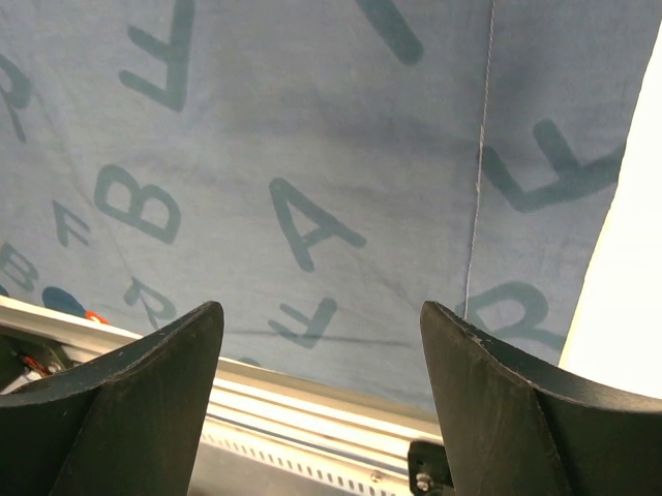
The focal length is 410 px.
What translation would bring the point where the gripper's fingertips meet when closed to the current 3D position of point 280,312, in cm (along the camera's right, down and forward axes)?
(-3.0, 2.2, 12.8)

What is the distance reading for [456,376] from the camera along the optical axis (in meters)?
0.109

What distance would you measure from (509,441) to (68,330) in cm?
48.4

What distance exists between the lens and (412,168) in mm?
183

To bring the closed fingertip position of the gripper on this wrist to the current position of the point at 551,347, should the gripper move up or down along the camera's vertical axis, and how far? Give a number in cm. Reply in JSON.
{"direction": "down", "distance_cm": 3.0}

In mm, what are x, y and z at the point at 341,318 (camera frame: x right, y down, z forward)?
(7, 43, 258)

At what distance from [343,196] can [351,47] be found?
7.0cm

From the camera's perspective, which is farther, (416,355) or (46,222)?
(46,222)

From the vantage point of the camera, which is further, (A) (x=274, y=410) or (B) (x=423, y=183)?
(A) (x=274, y=410)

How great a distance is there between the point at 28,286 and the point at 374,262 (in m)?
0.377

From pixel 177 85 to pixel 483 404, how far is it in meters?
0.197

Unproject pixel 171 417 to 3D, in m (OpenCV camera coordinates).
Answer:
(-0.039, 0.041, 0.099)

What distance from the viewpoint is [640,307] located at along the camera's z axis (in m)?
0.183

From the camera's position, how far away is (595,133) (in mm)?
149

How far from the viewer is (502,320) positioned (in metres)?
0.213

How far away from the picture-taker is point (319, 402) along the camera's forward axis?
33.5cm

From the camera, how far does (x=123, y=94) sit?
0.711 ft

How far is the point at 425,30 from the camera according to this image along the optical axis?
0.493ft

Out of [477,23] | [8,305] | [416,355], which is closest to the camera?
[477,23]

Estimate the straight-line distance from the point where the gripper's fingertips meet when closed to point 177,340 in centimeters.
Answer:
5.8

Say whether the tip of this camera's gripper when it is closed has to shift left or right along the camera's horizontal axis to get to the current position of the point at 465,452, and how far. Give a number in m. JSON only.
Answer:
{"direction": "right", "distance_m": 0.038}

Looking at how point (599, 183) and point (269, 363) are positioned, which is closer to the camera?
point (599, 183)

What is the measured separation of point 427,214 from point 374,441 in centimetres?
22.4

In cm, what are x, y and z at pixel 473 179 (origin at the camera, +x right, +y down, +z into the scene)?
(6.2, -3.1, 17.6)

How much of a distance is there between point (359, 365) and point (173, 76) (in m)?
0.208

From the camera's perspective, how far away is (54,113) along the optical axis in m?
0.242

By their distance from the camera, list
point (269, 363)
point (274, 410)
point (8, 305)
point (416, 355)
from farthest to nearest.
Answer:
point (8, 305)
point (274, 410)
point (269, 363)
point (416, 355)
